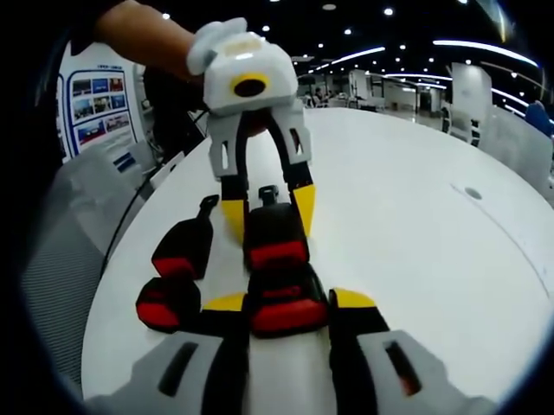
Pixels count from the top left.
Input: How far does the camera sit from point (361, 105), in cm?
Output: Approximately 408 cm
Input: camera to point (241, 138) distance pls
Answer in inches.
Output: Approximately 6 in
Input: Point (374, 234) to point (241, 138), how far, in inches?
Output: Approximately 6 in
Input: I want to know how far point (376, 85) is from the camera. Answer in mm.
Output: Approximately 4120 mm
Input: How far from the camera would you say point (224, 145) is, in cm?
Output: Approximately 15 cm
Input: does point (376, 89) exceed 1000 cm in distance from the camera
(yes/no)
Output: No
